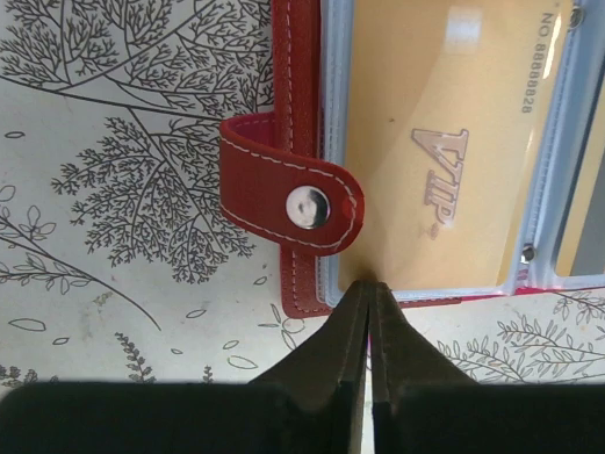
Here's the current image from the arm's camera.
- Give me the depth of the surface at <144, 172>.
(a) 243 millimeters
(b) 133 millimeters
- b
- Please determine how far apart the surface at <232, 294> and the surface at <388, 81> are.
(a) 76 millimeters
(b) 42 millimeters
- a
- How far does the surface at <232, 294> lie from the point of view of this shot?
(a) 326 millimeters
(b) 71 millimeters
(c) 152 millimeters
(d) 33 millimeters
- c
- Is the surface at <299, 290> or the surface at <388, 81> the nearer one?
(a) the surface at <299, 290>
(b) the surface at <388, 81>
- b
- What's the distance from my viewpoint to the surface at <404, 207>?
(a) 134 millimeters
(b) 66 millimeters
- a
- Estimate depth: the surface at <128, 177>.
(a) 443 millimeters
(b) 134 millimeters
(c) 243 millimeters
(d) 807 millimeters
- b
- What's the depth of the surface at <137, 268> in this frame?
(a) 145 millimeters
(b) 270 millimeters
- a
